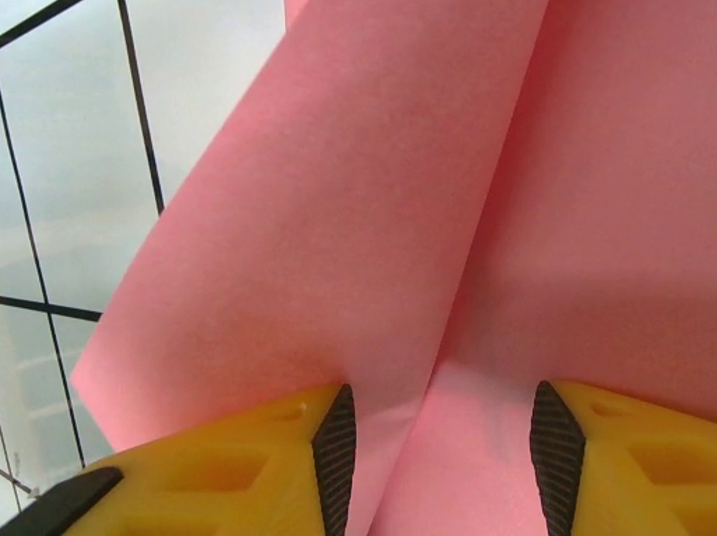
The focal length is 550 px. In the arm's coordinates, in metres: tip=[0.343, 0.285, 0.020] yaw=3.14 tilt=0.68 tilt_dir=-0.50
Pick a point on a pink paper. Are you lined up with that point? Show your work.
Pink paper: pixel (301, 264)
Where the gripper would land if it went straight down: (476, 388)
Error right in the picture ≈ -0.018 m
Error up in the picture ≈ 0.027 m
Picture right, in the arm's axes = (cos(yaw), sin(yaw)) = (cos(3.14), sin(3.14)) = (-1.000, 0.002)
Picture up, in the arm's axes = (-sin(yaw), cos(yaw)) = (-0.002, -1.000)
Move = error right * picture right + error up * picture up = -0.018 * (-1.000, 0.002) + 0.027 * (-0.002, -1.000) = (0.018, -0.027) m
New position = tip + move = (0.343, 0.285) + (0.018, -0.027) = (0.361, 0.258) m
Length of the move = sqrt(0.018^2 + (-0.027)^2) = 0.032 m
Lined up (within 0.02 m)? 0.032 >= 0.02, so no
